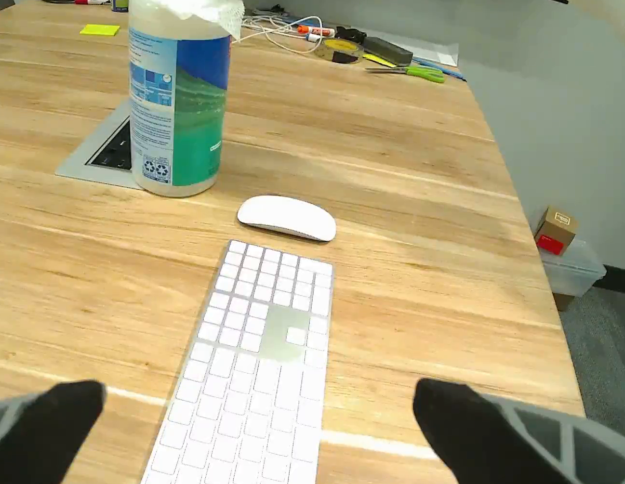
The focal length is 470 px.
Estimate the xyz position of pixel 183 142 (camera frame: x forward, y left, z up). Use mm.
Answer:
(498, 137, 109)

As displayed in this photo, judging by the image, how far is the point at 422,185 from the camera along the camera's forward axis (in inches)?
26.75

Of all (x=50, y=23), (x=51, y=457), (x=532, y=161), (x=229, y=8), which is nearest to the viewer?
(x=51, y=457)

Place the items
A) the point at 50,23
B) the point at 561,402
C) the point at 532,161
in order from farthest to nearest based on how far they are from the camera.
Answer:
1. the point at 532,161
2. the point at 50,23
3. the point at 561,402

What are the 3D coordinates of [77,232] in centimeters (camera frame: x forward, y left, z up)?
(46.6, 24.5, 1.2)

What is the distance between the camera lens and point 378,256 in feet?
1.744

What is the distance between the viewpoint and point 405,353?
0.426m

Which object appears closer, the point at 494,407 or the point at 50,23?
the point at 494,407

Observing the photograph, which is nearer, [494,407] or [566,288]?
[494,407]

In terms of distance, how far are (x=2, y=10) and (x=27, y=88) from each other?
631 mm

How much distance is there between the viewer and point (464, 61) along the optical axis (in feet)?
4.584

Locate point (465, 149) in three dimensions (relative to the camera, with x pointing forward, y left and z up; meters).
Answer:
(0.808, -0.261, 0.158)

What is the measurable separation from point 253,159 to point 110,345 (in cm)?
35.4

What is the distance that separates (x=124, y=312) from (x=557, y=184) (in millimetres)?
1610

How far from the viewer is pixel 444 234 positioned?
1.936ft

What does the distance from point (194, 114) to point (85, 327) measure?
0.801ft

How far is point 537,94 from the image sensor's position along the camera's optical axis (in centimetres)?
144.4

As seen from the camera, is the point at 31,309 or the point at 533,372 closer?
the point at 31,309

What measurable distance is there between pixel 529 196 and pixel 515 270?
1.230 metres

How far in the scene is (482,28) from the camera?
1339mm

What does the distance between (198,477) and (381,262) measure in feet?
1.007

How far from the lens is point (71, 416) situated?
88mm

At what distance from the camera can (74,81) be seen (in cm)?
76.3
